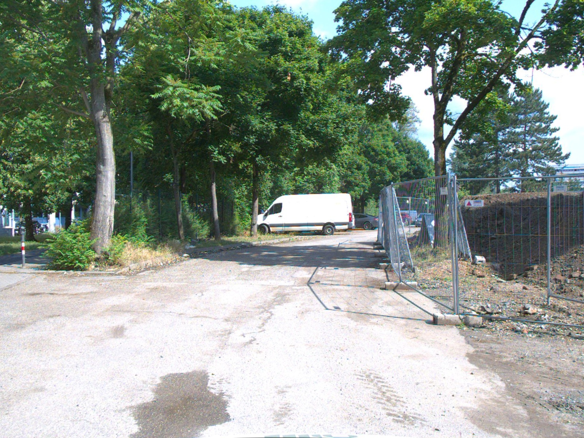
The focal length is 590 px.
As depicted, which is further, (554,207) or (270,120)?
(270,120)

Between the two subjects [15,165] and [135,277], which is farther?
[15,165]

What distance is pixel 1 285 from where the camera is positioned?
41.0 feet

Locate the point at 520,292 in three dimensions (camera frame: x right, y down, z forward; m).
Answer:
(4.10, 1.26, 10.67)

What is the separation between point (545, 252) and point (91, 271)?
34.9 feet

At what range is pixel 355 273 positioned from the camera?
1424cm

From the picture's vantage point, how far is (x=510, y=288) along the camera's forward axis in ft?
36.2

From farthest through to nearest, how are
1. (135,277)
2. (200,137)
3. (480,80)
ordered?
(200,137), (480,80), (135,277)

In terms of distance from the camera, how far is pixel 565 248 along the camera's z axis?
12.9 metres

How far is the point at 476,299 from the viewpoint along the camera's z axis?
9367mm

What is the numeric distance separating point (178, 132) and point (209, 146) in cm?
201

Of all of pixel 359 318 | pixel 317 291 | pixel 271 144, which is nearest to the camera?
pixel 359 318

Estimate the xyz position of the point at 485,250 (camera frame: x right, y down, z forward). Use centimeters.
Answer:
(563, 87, 1731)

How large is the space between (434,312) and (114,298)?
564 centimetres

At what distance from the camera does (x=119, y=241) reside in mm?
15232

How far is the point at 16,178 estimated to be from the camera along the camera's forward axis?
2769 cm

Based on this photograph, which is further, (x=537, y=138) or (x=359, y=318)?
(x=537, y=138)

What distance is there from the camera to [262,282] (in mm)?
12919

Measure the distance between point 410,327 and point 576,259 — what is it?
617 cm

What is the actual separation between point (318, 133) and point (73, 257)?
645 inches

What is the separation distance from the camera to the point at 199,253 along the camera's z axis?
20385mm

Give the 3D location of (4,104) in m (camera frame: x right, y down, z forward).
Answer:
(-7.40, -2.80, 14.97)

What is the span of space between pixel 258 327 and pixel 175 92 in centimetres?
1043
